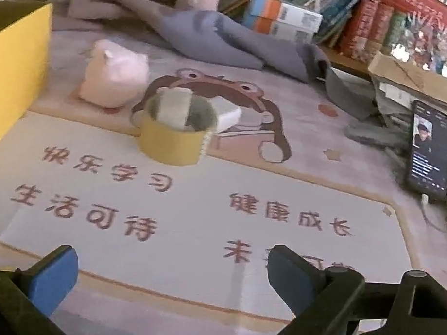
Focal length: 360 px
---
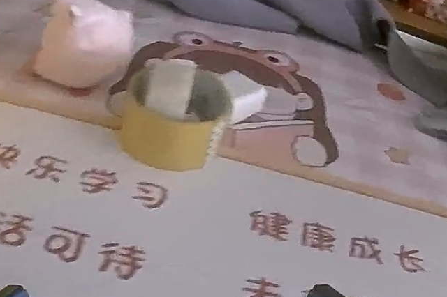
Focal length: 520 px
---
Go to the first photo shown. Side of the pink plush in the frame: left.
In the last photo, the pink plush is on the left.
